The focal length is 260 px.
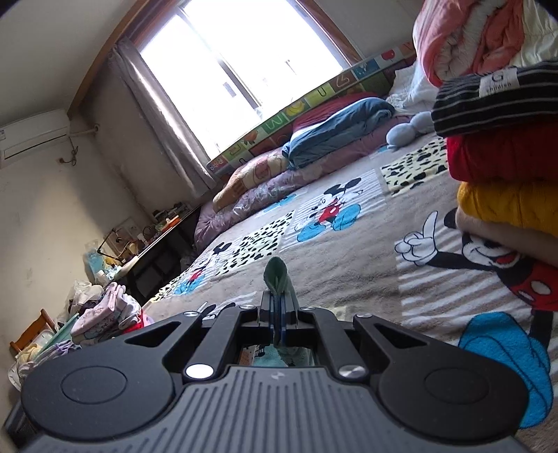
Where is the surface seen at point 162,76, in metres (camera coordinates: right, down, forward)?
(-0.919, -1.278, 1.655)

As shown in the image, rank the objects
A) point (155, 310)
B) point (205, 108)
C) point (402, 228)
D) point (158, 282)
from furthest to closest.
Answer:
point (158, 282)
point (205, 108)
point (155, 310)
point (402, 228)

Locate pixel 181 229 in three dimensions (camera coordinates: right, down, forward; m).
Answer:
(-0.835, -0.049, 2.169)

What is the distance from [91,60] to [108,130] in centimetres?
74.5

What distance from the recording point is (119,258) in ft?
5.977

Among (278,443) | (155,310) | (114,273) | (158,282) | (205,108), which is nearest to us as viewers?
(278,443)

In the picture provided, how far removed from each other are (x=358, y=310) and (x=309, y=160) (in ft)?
3.184

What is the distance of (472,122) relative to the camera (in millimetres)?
178

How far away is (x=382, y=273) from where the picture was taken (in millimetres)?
354

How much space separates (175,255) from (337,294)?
222.0 centimetres

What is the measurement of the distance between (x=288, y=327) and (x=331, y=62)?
5.875ft

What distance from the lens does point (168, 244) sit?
2.275 meters

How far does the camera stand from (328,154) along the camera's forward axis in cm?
113.4

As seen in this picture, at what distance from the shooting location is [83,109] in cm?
191.5

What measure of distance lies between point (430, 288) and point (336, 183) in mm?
703

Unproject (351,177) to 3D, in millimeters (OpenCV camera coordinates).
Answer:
(263, -206, 880)

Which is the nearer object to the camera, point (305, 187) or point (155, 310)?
point (155, 310)

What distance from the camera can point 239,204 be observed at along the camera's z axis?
1.422m

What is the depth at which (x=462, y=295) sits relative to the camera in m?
0.226

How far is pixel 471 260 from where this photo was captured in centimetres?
25.1

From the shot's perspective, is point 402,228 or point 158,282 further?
point 158,282

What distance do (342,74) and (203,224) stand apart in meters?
1.314

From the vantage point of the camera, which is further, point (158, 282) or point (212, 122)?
point (158, 282)
